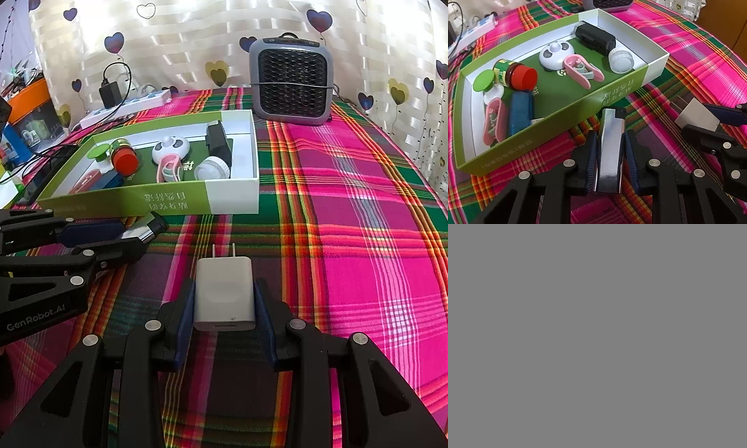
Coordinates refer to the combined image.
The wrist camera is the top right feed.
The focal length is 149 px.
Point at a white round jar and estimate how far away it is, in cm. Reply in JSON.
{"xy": [621, 59], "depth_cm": 15.5}
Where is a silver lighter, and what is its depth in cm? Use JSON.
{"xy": [612, 125], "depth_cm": 12.3}
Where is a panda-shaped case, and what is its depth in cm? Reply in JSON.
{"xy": [555, 54], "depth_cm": 16.3}
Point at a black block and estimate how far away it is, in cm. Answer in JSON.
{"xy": [596, 39], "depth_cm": 17.5}
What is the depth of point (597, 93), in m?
0.115
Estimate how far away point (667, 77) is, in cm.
17.5
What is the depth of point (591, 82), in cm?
16.3
